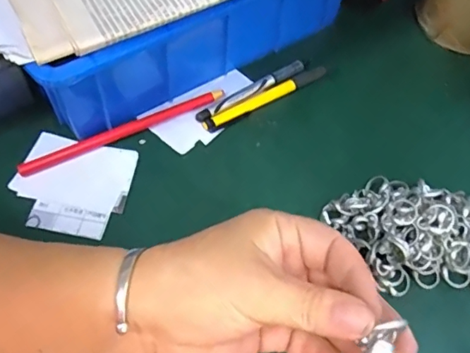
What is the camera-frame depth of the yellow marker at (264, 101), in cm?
39.6
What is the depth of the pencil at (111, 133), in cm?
37.2
